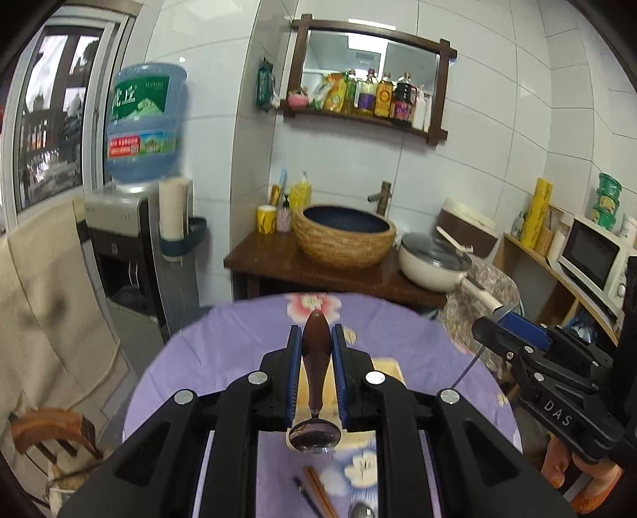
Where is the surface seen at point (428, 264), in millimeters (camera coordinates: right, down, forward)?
(353, -12, 719)

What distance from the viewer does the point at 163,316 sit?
0.72m

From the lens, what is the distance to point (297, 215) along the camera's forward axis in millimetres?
851

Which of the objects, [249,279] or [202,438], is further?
[249,279]

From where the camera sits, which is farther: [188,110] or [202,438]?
[188,110]

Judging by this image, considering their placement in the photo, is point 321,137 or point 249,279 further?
point 321,137

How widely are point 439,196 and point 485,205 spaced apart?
0.916 ft

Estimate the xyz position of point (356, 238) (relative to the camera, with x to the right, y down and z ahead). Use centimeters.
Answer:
(12.2, -9.2, 74.6)

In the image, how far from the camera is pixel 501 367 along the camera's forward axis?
0.85 meters

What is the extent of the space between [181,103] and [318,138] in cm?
61.9

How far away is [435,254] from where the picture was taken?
76.4 cm

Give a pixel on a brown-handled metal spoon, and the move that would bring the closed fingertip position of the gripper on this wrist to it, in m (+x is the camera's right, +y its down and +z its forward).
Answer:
(315,371), offset (-0.001, 0.018, -0.013)

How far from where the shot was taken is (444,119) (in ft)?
2.84

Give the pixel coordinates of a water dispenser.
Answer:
(131, 248)

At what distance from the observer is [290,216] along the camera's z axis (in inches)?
40.67

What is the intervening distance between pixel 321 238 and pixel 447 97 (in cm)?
91.7

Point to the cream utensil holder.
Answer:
(387, 369)

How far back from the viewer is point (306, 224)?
0.79 meters

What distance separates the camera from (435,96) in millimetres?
796

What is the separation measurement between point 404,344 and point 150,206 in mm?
765
